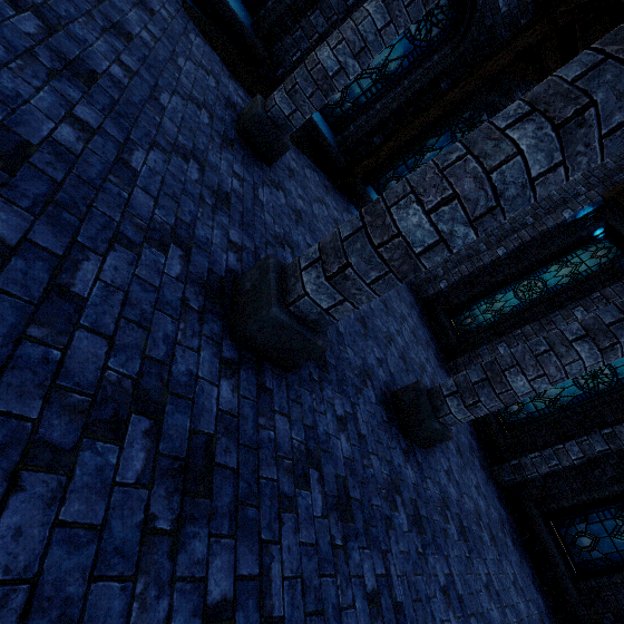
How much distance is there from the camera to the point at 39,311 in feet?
6.00

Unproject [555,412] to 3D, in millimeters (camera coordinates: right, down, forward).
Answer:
(5864, 2435, 8175)

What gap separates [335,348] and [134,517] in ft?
10.1

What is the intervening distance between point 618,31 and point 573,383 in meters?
8.42

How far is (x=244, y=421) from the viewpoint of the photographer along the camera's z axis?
2.54 m

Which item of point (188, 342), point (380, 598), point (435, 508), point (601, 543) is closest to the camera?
point (188, 342)

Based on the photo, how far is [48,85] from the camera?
2766mm

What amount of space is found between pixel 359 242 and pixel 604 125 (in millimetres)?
1543

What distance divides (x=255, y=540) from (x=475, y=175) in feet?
8.49

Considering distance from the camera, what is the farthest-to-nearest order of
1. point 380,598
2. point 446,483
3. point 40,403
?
point 446,483
point 380,598
point 40,403

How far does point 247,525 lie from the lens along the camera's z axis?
2105 mm

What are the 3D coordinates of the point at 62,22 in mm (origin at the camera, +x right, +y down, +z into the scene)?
(-2155, -2504, 3347)

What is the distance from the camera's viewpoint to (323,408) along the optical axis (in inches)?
138

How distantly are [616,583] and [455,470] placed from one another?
3840mm

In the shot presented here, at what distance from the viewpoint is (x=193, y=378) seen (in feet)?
7.80

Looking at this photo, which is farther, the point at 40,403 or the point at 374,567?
the point at 374,567

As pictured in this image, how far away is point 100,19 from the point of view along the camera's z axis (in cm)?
395

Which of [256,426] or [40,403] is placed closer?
[40,403]

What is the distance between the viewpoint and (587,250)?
962 cm

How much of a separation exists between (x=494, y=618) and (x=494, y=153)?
17.4 ft

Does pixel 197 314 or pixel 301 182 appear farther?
pixel 301 182

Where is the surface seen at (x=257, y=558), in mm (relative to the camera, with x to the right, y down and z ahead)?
(-314, 1449, 2038)

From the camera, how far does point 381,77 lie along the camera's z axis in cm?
896
